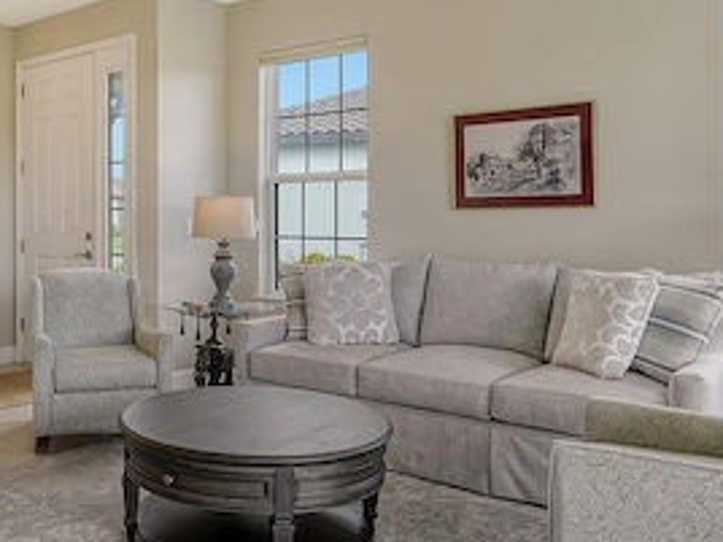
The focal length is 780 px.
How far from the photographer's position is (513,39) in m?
4.42

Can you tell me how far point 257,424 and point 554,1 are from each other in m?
2.80

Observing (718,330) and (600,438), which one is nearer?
(600,438)

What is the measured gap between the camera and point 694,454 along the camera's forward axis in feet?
7.96

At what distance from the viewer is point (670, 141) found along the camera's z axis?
408 centimetres

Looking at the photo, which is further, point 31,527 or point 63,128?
point 63,128

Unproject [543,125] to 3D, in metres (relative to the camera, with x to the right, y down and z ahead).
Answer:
(0.91, -0.77, 4.36)

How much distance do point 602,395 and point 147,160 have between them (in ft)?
10.1

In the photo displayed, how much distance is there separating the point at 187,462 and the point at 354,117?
3093 mm

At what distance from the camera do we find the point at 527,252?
4476 millimetres

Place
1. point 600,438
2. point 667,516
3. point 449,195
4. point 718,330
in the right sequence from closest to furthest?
point 667,516, point 600,438, point 718,330, point 449,195

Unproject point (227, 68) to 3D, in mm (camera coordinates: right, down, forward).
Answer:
(-958, -1449, 5457)

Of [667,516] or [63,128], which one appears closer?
[667,516]

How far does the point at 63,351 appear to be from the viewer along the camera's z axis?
12.5ft

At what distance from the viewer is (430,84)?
4679mm

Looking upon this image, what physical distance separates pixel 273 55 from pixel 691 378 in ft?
10.8

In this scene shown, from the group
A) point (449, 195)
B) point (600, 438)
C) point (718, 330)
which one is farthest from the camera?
point (449, 195)

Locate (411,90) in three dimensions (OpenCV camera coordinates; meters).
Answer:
(0.27, -1.07, 4.74)

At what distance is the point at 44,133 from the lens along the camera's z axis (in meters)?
5.59

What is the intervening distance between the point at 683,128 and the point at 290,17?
2.46 m

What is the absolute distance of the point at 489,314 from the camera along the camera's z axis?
164 inches

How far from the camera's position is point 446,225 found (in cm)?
471

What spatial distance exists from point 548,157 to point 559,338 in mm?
1039
